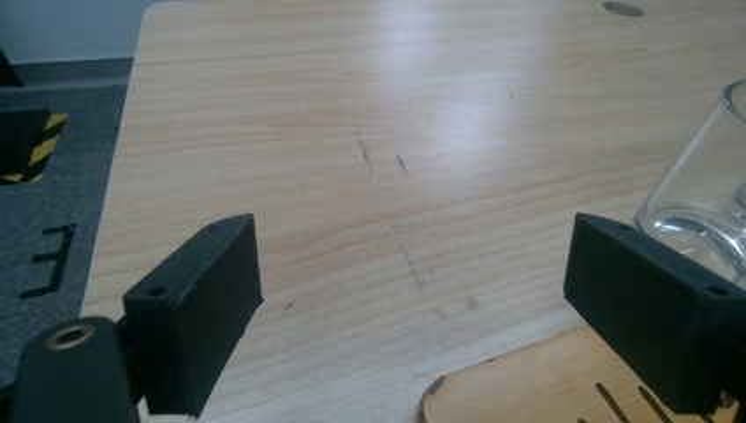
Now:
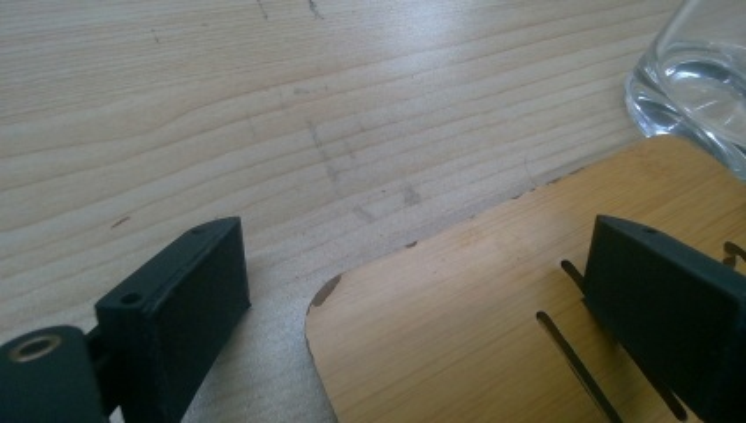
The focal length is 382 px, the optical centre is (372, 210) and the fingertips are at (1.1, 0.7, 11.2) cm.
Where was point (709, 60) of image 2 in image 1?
[688, 217]
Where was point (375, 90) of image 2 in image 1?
[446, 227]
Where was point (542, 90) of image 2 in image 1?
[564, 231]
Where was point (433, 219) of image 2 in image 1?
[487, 320]
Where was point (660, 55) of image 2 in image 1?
[650, 210]
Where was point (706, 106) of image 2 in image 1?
[687, 252]
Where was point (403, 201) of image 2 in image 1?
[466, 307]
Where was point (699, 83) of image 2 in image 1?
[680, 235]
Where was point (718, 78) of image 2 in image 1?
[696, 231]
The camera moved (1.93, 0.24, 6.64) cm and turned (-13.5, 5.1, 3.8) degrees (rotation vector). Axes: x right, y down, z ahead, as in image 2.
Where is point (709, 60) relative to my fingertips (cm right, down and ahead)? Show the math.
Same point in image 1: (688, 217)
Lens distortion: small
With the camera's turn undone = (688, 217) rotated by (13.5, -5.1, -3.8) degrees = (639, 109)
Shift in x = 639 - 709 = -70 px
Pixels from centre = 639 - 372 = 267 px
Depth = (focal length × move right - pixels from centre × move ahead) / shift = (382 × 1.93 - 267 × 6.64) / (-70) = (737.26 - 1772.88) / (-70) = -1035.62 / (-70) = 14.8 cm
Right of the camera = (x - centre x) × depth / focal length = (709 - 372) × 14.8 / 382 = 13.1 cm
Down from the camera = (y - centre y) × depth / focal length = (60 - 210) × 14.8 / 382 = -5.8 cm
Offset = (right, down, depth) - fingertips = (13.1, -5.8, 14.8) - (1.1, 0.7, 11.2) = (12.0, -6.5, 3.6) cm
Between the fingers? no
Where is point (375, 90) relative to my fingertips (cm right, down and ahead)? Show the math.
Same point in image 1: (446, 227)
Lens distortion: small
With the camera's turn undone = (446, 227) rotated by (13.5, -5.1, -3.8) degrees = (410, 133)
Shift in y = 133 - 90 = 43 px
Pixels from centre = 133 - 210 = -77 px
Depth = (focal length × move down - pixels from centre × move ahead) / shift = (382 × 0.24 - (-77) × 6.64) / 43 = (91.68 - (-511.28)) / 43 = 602.96 / 43 = 14.0 cm
Right of the camera = (x - centre x) × depth / focal length = (375 - 372) × 14.0 / 382 = 0.1 cm
Down from the camera = (y - centre y) × depth / focal length = (90 - 210) × 14.0 / 382 = -4.4 cm
Offset = (right, down, depth) - fingertips = (0.1, -4.4, 14.0) - (1.1, 0.7, 11.2) = (-1.0, -5.1, 2.8) cm
Between the fingers? no
